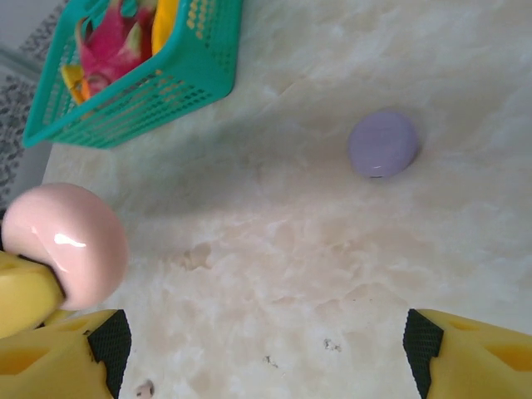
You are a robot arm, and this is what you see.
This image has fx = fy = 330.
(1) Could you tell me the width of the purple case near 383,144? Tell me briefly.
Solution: Around 49 millimetres, I'd say.
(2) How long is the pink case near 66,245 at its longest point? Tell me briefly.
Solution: 48 millimetres end to end.
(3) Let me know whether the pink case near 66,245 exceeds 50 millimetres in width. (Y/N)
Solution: N
